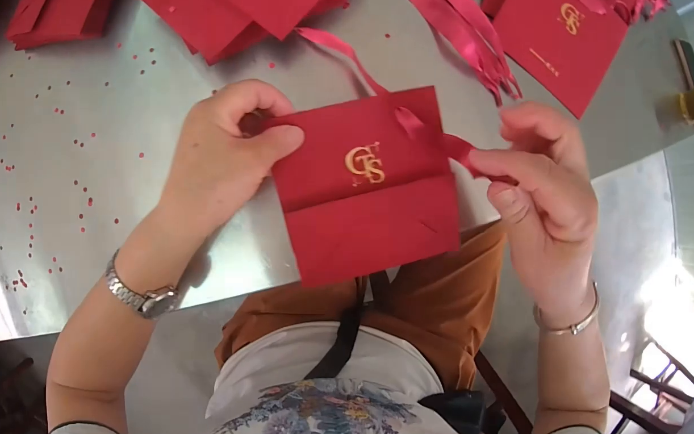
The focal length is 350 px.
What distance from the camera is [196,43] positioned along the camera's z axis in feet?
0.778

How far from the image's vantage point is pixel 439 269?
0.519 m

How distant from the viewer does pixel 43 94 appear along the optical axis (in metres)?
0.251

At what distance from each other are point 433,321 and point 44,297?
1.623ft

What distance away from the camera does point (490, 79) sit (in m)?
0.290

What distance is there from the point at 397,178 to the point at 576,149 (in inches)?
5.67

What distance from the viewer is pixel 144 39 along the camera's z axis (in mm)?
264

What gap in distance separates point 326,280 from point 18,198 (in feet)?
1.136

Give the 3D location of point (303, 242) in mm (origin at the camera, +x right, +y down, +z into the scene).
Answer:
(-34, 20, 273)

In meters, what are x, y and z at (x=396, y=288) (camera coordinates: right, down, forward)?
(0.084, 0.119, 0.570)

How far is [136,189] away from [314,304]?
0.258m

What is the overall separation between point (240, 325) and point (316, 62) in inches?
13.16

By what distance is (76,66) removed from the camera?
10.07 inches

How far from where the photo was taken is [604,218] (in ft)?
3.884

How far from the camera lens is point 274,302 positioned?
1.419 feet

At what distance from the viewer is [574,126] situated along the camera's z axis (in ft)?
0.531

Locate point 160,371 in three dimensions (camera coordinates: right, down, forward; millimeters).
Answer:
(-607, 527, 957)

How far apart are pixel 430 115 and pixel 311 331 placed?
27.3 centimetres
